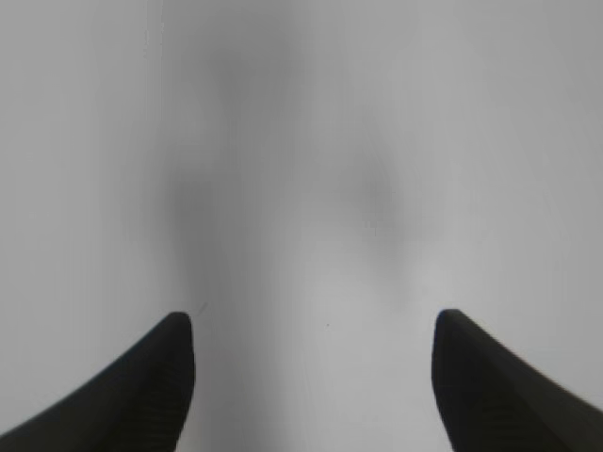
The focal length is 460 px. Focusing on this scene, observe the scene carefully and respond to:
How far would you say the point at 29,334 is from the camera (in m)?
0.26

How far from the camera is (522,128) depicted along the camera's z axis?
0.21 metres

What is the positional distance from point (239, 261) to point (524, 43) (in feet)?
0.55

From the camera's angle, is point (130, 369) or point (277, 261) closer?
point (130, 369)

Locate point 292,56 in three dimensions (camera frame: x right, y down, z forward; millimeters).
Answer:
(-4, -75, 226)

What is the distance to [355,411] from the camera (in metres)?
0.23

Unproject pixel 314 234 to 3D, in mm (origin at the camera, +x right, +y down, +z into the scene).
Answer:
(6, 12, 230)

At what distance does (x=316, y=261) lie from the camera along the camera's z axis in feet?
0.76

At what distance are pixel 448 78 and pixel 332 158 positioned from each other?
64 millimetres

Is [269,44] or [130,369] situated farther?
[269,44]

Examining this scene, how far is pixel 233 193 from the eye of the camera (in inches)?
9.27

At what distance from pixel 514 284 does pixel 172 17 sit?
0.21 metres

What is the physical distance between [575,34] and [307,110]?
0.12 metres

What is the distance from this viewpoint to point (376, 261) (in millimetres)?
226

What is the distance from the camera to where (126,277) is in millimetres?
248

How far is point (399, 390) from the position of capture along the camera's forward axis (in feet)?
0.75

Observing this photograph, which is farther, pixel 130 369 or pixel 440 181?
pixel 440 181

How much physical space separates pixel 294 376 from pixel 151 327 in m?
0.08

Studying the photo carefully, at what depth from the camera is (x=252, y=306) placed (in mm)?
238

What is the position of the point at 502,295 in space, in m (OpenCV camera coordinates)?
(0.094, 0.040, 0.218)

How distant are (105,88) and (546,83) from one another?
214mm
